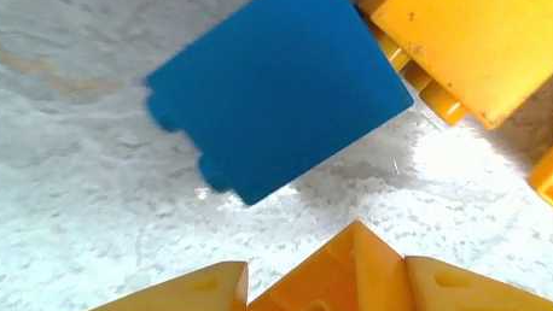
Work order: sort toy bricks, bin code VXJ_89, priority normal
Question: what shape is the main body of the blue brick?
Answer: Its main body looks roughly square, like a block seen from the side.

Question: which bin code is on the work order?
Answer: The bin code is VXJ_89.

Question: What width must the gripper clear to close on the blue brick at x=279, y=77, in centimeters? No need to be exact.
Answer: 4 cm

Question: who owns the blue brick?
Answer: Can't tell who owns it from a photo.

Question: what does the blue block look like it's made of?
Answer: Plastic, by the look of it

